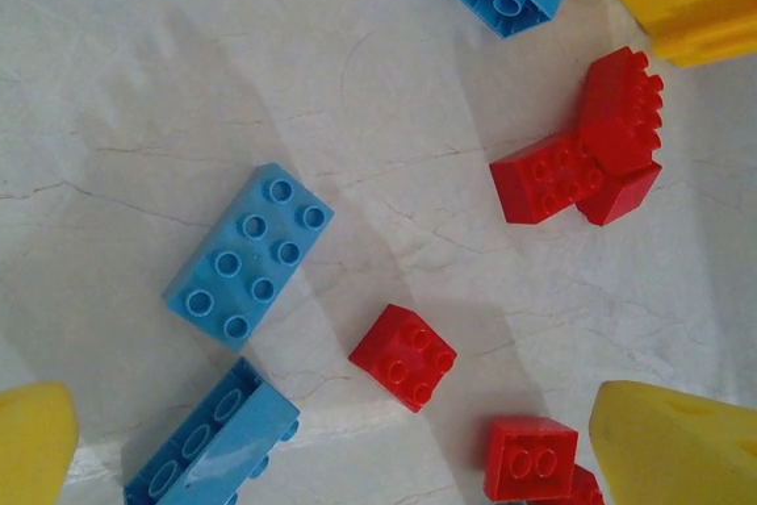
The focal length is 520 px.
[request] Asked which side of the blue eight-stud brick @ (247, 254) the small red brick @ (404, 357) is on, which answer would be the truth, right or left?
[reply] right
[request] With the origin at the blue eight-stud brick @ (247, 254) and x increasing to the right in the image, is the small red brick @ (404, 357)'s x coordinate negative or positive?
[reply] positive
